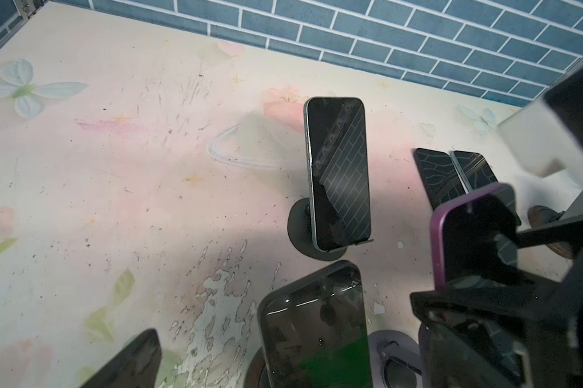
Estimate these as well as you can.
Operator: What is the projected distance from the fingertips to the black-cased phone seen at [317, 336] along the approach direction in inches?
Robot: 1.8 in.
Operator: Forward distance along the gripper's pointing direction, fingertips to the purple phone seen at [463, 227] in inches?
Robot: 2.9 in or so.
Operator: Is the gripper currently to the right of the black-cased phone seen at [317, 336], so that it must move left?
Robot: No.
Operator: left or right to line up w/ the purple phone seen at [463, 227]?
Robot: Going by the photo, right.
